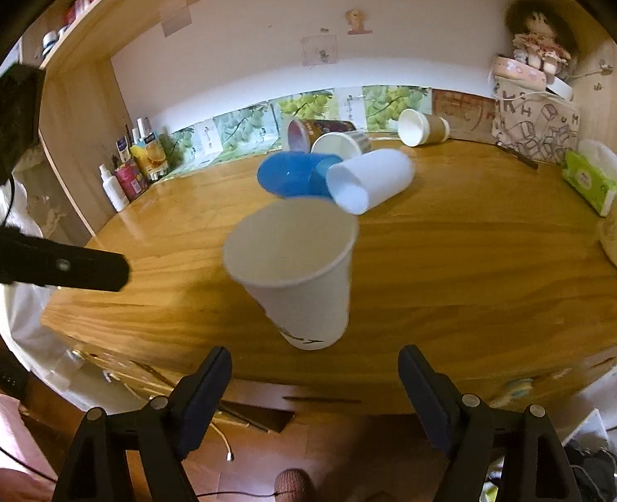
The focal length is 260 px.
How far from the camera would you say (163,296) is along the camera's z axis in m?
0.245

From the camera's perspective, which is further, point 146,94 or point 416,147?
point 146,94

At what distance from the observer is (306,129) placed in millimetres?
357

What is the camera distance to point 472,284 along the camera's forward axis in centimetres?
18.3

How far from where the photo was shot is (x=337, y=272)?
11.8 centimetres

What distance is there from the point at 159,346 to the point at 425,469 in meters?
0.862

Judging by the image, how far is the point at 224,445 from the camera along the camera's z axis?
0.700 metres

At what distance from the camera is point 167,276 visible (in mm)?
269

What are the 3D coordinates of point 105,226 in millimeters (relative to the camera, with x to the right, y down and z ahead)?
(-500, -76, 481)

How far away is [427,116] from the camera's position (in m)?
0.382

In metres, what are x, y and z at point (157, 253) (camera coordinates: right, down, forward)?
(-0.212, -0.002, 0.314)

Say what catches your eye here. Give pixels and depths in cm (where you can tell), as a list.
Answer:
- patterned bag (531,129)
- tissue pack (593,181)
- white cup (370,181): 24.7 cm
- blue cup (291,174): 27.8 cm
- wooden table (477,278): 18.6 cm

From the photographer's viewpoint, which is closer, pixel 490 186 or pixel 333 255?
pixel 333 255

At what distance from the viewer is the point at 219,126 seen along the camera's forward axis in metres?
0.574

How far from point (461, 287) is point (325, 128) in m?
0.309

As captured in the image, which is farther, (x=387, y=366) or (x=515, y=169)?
(x=515, y=169)

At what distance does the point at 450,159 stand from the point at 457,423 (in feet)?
1.387

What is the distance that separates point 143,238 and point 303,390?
0.363 meters
